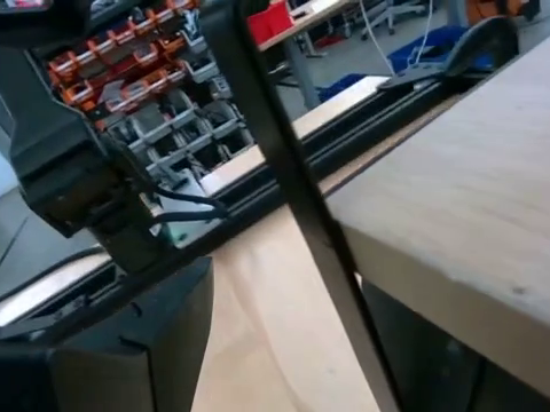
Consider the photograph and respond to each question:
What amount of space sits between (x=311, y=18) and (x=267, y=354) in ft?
6.626

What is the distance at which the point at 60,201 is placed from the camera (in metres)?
0.291

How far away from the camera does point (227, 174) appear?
48.0 cm

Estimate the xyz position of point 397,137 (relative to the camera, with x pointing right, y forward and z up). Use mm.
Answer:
(123, 384, 69)

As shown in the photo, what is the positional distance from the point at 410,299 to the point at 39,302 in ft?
1.407

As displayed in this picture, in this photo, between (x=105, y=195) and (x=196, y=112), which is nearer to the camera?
(x=105, y=195)

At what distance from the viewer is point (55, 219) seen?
0.978 feet

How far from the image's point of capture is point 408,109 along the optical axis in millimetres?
395

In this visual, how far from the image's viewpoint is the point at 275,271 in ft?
0.975

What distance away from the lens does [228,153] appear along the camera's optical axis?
203.2 cm

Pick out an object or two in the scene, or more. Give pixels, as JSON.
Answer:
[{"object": "black leg", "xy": [313, 219]}]

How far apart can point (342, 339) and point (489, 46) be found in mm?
356

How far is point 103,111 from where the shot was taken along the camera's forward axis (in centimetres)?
183.2

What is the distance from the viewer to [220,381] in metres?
0.232

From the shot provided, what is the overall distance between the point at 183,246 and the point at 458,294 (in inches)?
12.45

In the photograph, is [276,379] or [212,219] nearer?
[276,379]

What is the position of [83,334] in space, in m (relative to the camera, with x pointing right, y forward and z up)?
(-0.033, 0.061, -0.022)
